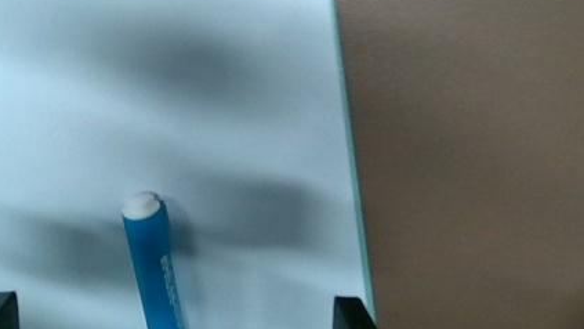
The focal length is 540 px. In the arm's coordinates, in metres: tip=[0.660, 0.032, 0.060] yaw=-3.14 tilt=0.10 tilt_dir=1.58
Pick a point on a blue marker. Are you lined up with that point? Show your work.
Blue marker: pixel (147, 223)
Going straight down, the gripper lands at: (188, 228)
Gap right in the picture ≈ -0.015 m
Gap up in the picture ≈ 0.008 m
Picture right, in the arm's axes = (cos(yaw), sin(yaw)) = (cos(-3.14), sin(-3.14)) = (-1.000, -0.002)
Picture up, in the arm's axes = (-sin(yaw), cos(yaw)) = (0.002, -1.000)
Move = gap right × picture right + gap up × picture up = -0.015 × (-1.000, -0.002) + 0.008 × (0.002, -1.000) = (0.015, -0.008) m
Goal = tip + move = (0.660, 0.032) + (0.015, -0.008) = (0.675, 0.024) m
Length of the move = √(0.015² + (-0.008)²) = 0.017 m
Lined up (within 0.02 m)? 0.017 < 0.02, so yes
